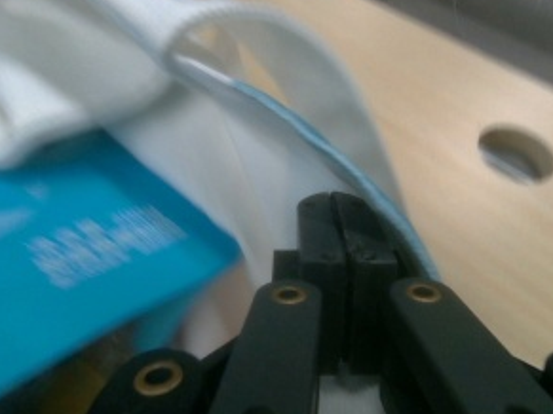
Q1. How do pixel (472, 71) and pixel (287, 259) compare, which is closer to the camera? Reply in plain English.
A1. Pixel (287, 259), it seems.

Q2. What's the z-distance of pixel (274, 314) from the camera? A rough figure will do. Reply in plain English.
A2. The camera is 7 cm from pixel (274, 314).

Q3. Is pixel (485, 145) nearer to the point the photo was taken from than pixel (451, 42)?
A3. yes

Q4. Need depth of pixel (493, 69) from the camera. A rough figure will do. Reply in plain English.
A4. 32 cm from the camera.

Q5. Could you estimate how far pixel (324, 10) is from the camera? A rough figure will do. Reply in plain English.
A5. Close to 35 cm.

